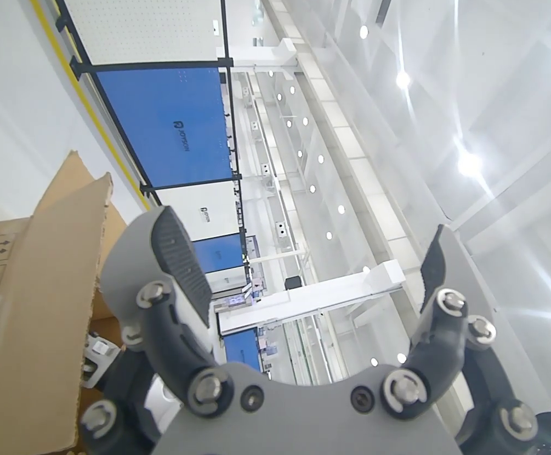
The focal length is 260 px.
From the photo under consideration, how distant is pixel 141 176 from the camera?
3.022 metres

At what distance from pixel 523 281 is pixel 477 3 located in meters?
4.318

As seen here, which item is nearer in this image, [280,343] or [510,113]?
[510,113]

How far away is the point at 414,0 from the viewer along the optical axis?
4.145 meters

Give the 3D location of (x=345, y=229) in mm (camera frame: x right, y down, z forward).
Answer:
(1900, 47, 6999)

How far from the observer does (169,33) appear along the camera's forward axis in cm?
186.7

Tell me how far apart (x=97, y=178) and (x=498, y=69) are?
5.129 metres

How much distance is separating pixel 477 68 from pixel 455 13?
101.2 cm

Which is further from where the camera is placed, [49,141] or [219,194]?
[219,194]

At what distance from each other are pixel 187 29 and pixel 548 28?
13.886ft

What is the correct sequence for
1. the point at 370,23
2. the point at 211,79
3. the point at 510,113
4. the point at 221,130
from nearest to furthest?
the point at 211,79
the point at 221,130
the point at 510,113
the point at 370,23

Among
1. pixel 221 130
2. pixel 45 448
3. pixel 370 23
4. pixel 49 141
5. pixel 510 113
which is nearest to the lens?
pixel 45 448

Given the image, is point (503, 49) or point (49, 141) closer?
point (49, 141)

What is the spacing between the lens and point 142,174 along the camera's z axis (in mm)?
2963

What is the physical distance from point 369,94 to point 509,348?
5.774 metres

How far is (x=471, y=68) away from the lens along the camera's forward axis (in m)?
3.571

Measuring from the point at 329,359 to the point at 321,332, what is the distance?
69.9 centimetres

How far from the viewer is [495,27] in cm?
307.6

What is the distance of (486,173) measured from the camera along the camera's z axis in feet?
12.472

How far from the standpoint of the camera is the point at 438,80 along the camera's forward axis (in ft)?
13.687

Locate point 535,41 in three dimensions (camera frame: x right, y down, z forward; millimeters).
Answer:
(3362, -2427, 2663)

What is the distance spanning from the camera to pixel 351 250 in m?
6.825

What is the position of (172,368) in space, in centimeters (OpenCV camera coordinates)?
(-2.7, 3.7, 7.3)
